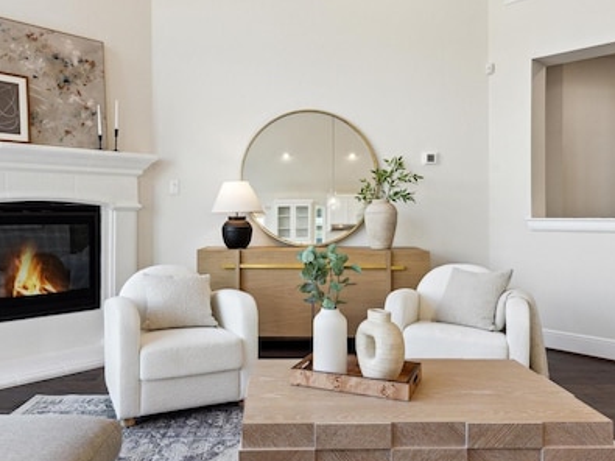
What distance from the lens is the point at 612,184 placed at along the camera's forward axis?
4859mm

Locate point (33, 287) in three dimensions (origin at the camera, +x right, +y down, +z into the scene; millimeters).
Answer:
(-1844, 377, 3596)

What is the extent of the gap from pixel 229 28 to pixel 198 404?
116 inches

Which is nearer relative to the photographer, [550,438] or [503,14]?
[550,438]

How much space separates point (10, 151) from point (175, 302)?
1493 millimetres

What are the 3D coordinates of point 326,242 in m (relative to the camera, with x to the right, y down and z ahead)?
(0.14, 0.08, 4.33)

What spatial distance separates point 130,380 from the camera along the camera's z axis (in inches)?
103

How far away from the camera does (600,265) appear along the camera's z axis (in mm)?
3975

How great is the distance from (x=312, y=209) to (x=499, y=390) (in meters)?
2.55

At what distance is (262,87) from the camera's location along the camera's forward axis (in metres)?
4.33

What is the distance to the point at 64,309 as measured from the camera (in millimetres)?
3720

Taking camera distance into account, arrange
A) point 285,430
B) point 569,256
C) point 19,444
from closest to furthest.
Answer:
point 19,444 → point 285,430 → point 569,256

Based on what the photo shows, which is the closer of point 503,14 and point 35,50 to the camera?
point 35,50

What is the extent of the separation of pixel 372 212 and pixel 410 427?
97.2 inches

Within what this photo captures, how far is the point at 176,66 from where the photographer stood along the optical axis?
4287 millimetres

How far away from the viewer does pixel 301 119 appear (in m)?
4.33

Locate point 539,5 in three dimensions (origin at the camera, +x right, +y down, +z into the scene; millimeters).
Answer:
(1776, -1730, 4074)

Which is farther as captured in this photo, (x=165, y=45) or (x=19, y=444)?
(x=165, y=45)

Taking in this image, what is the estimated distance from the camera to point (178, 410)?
9.24 ft

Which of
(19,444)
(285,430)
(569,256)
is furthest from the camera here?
(569,256)

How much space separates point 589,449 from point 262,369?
1131mm

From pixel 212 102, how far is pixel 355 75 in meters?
1.20

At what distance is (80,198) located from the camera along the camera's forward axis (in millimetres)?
3715
